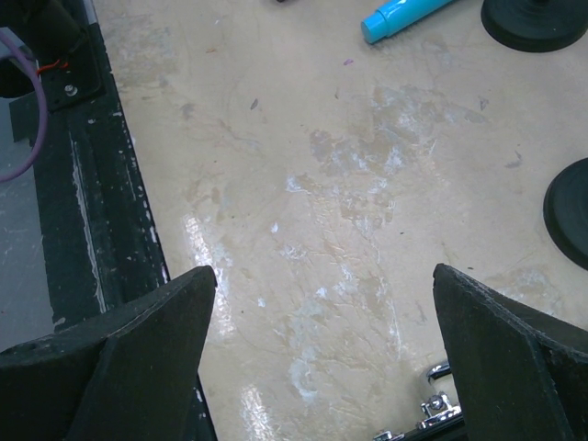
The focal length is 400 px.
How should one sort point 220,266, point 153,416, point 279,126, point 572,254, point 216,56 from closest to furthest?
1. point 153,416
2. point 572,254
3. point 220,266
4. point 279,126
5. point 216,56

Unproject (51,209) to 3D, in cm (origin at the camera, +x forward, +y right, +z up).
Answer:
(43.5, -25.2, 1.2)

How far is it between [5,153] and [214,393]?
1.231ft

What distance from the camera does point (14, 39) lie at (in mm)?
542

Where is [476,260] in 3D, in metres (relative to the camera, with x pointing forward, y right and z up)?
(0.325, 0.154, -0.034)

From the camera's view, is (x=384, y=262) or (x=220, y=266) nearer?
(x=384, y=262)

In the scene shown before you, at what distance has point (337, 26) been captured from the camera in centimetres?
46.3

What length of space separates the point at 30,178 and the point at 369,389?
0.418 metres

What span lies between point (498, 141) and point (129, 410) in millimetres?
375

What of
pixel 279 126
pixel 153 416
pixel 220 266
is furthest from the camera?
pixel 279 126

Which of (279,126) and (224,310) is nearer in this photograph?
(224,310)

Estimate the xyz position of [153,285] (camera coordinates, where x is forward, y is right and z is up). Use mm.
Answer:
(379, -129, -60)

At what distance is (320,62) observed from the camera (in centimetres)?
44.6

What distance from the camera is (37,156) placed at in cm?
46.8

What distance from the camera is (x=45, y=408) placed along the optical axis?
0.216 feet

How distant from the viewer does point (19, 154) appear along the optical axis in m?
0.476

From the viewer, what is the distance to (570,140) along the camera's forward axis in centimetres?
34.8

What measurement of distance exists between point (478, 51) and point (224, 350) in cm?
39.0

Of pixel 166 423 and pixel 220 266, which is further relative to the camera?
pixel 220 266

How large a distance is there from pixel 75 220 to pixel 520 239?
42.6 centimetres

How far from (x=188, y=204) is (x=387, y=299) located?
216 millimetres

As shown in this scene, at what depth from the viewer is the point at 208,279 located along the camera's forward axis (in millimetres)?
146

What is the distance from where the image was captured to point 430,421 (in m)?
0.258
